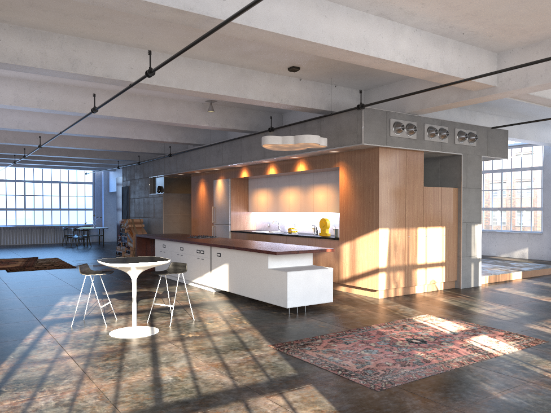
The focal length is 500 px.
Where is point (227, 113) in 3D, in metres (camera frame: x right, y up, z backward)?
(-1.10, 2.14, -11.56)

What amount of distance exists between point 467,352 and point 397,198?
4042 mm

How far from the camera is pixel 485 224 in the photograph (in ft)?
56.7

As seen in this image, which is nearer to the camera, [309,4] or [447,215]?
[309,4]

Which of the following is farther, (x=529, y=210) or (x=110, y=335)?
(x=529, y=210)

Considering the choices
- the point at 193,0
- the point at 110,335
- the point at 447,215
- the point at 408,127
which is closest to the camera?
the point at 193,0

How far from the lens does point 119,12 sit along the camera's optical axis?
20.2 ft

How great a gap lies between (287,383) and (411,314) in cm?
356

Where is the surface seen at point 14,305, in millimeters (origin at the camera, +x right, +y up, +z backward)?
(-4341, -1655, -8439)

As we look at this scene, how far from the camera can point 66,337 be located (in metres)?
6.27

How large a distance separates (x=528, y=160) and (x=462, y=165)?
7531 millimetres

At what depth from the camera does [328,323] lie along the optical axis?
6.98m

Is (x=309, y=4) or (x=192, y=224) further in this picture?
(x=192, y=224)

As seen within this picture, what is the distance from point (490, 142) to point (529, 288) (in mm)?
3126

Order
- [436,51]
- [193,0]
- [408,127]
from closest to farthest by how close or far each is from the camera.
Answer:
[193,0]
[436,51]
[408,127]

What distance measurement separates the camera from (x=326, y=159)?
10.1 m

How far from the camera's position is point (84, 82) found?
9.50 meters

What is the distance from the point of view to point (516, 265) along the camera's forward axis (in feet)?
41.6

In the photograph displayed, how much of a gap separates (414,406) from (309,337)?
2344 mm

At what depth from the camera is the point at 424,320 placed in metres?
6.98

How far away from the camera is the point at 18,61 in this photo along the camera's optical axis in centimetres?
662

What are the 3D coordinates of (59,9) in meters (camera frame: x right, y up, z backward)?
(-2.56, 2.33, -6.09)

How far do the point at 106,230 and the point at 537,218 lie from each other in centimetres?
1943
